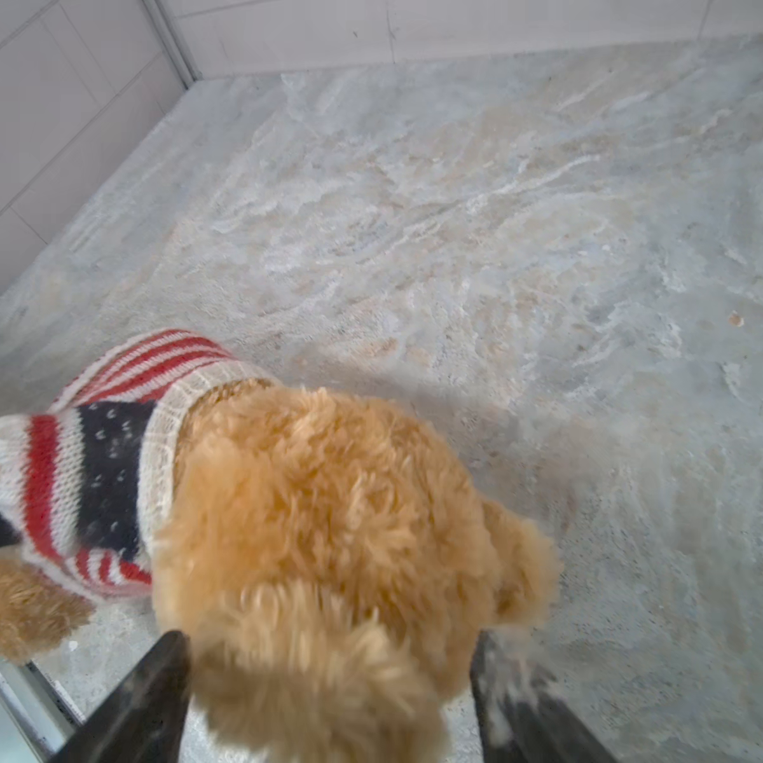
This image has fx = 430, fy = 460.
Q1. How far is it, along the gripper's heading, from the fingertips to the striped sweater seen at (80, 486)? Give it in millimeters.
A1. 54 mm.

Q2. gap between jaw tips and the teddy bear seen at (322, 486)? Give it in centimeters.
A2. 3.8 cm.

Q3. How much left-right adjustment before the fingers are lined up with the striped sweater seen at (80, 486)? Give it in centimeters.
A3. Left: 7.7 cm.

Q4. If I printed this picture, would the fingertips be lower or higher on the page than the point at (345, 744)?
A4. Higher.

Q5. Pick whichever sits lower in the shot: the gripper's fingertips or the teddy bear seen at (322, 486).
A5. The gripper's fingertips.

